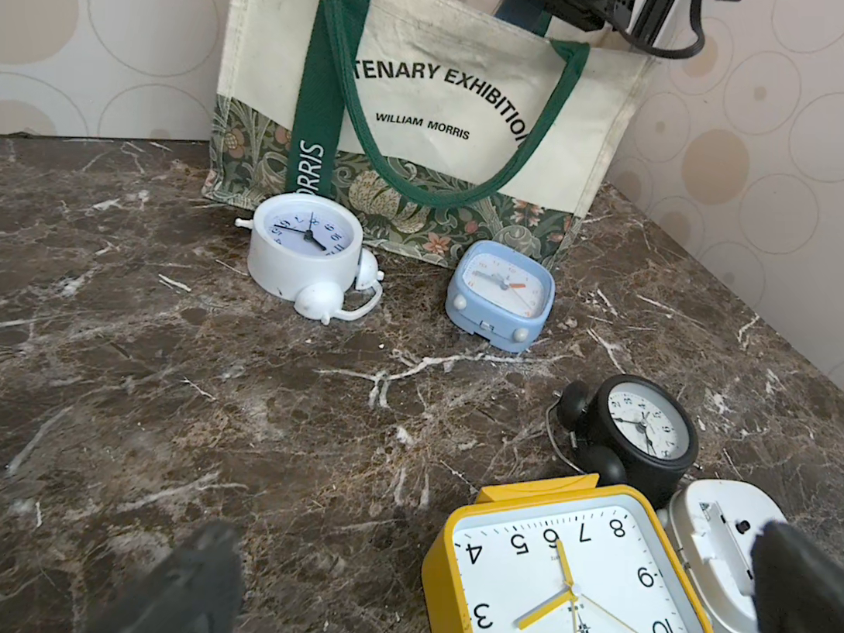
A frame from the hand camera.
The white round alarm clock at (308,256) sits 399 millimeters from the camera.
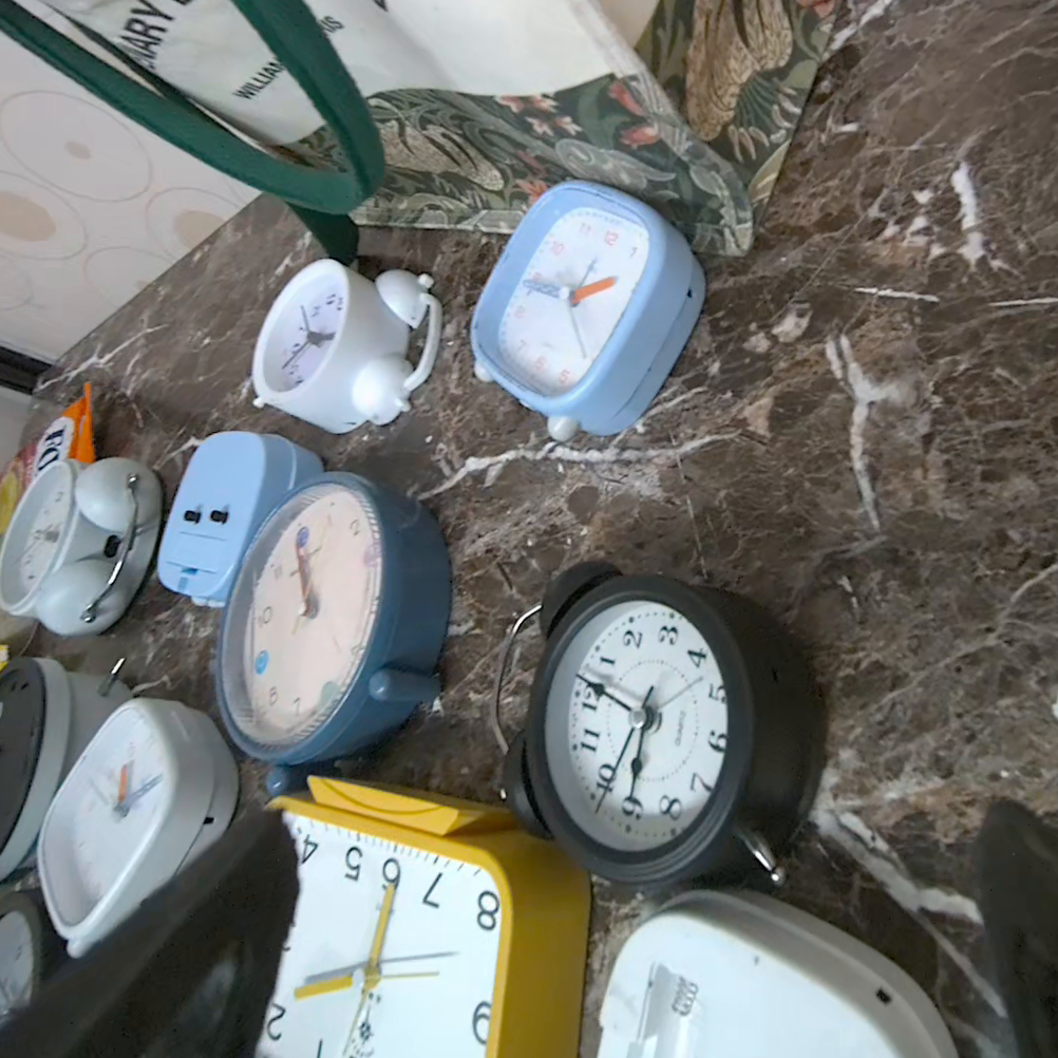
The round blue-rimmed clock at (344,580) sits 328 millimeters from the camera.
